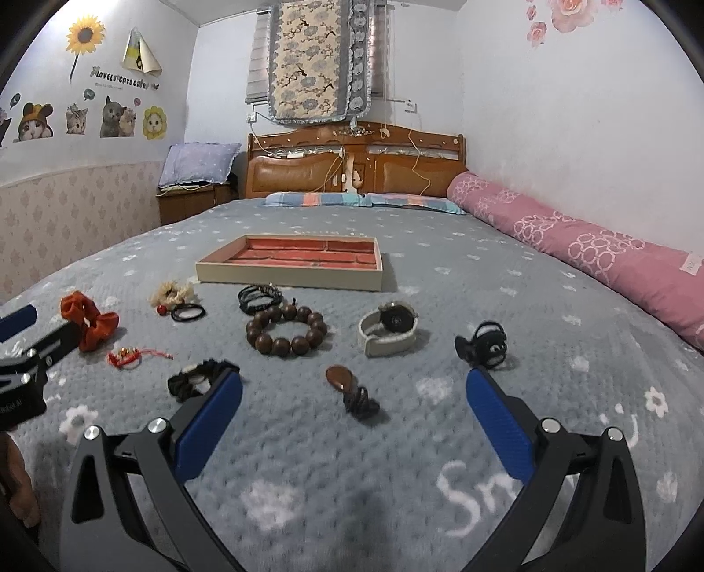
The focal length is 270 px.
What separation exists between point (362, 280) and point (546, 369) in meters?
0.29

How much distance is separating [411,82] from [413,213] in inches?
52.43

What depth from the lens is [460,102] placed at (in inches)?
69.86

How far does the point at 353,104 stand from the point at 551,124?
1413mm

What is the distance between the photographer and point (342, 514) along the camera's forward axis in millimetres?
117

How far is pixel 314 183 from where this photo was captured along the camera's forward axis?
190.9cm

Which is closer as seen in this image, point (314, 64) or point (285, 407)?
point (285, 407)

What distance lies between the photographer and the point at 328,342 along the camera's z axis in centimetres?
29.6

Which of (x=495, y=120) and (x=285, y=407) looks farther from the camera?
(x=495, y=120)

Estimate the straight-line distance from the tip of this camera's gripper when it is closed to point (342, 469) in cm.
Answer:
8.3

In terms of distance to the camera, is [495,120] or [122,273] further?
[495,120]

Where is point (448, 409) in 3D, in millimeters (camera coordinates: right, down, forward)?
(78, 99, 197)

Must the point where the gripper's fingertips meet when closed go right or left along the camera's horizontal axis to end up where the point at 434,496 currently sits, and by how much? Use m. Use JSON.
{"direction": "right", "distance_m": 0.049}

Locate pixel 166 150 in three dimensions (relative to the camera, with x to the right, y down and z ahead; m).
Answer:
(-1.602, -1.191, 1.700)

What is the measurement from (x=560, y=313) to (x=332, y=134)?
6.829 ft

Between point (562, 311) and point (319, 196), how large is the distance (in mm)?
1509

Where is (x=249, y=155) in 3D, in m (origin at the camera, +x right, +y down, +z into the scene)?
(-0.861, -1.114, 1.945)

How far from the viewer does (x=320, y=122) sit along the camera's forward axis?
1.85 metres

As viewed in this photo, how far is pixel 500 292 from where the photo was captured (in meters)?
0.43

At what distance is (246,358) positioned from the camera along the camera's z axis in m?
0.26

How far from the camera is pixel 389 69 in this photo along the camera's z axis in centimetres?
169.7

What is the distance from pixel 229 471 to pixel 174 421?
106mm

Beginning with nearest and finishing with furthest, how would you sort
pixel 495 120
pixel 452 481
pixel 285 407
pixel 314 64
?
pixel 452 481 < pixel 285 407 < pixel 495 120 < pixel 314 64

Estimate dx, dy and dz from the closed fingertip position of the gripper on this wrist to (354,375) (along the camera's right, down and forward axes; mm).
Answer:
(0, 45, 117)

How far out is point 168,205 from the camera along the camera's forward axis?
1.75m

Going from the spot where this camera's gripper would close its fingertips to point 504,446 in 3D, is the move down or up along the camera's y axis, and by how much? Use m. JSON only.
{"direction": "down", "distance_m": 0.017}

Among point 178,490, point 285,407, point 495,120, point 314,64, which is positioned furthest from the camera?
point 314,64
